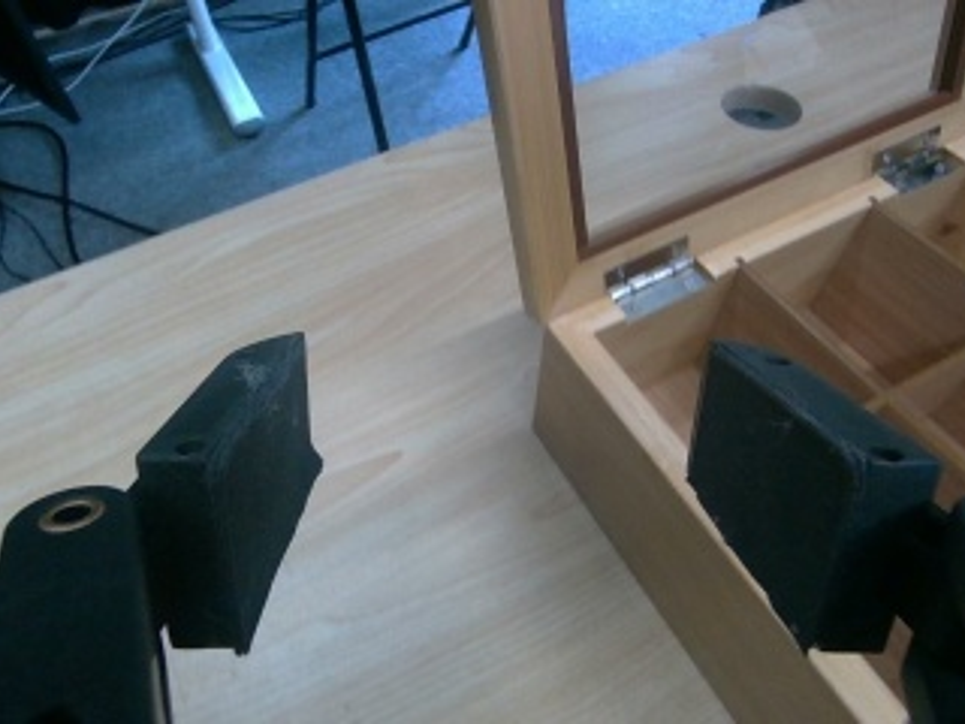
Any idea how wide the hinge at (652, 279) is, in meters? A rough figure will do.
0.02 meters.
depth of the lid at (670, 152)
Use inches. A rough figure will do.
9 inches.
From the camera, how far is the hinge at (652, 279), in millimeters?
241 millimeters.
